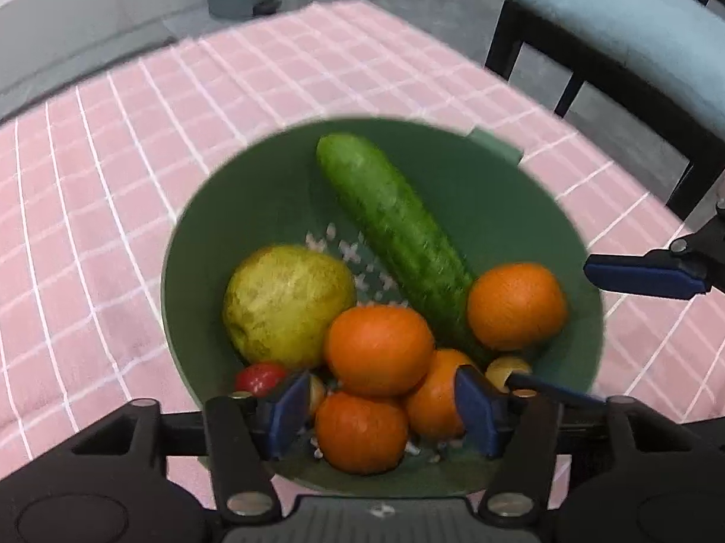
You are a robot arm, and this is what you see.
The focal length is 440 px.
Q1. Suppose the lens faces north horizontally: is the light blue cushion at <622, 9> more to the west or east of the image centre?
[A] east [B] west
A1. [A] east

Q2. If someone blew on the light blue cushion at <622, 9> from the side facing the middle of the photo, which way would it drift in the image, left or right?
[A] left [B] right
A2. [B] right

